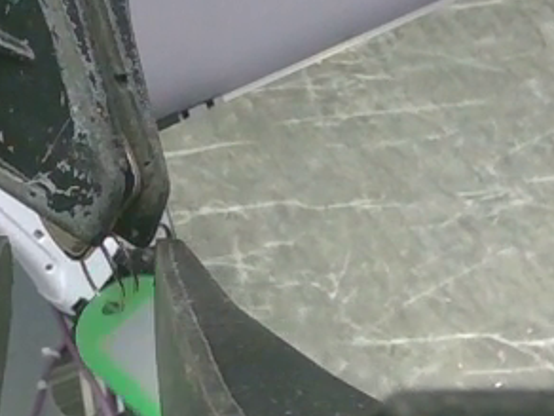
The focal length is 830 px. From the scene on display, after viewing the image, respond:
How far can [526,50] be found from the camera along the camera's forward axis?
82.6 cm

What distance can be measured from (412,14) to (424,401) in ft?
2.96

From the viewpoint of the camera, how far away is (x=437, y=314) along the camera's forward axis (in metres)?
0.71

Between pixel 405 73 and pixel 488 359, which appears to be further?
pixel 405 73

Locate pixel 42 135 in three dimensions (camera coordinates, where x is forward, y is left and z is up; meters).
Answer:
(0.142, 0.042, 0.013)

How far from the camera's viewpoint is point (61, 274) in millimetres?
586

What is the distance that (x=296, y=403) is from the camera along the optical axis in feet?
0.26

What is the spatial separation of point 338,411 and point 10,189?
89mm

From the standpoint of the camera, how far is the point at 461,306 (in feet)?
2.31

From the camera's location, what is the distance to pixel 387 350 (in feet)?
2.29

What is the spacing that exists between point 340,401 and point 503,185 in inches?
27.46

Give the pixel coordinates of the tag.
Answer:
(126, 352)

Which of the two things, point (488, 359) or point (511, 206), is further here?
point (511, 206)

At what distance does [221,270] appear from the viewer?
30.63 inches

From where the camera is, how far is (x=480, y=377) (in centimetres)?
67.2

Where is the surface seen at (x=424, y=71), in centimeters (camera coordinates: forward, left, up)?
(84.4, -13.9, 13.5)

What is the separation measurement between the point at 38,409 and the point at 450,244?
390 mm

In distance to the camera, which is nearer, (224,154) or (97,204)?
(97,204)
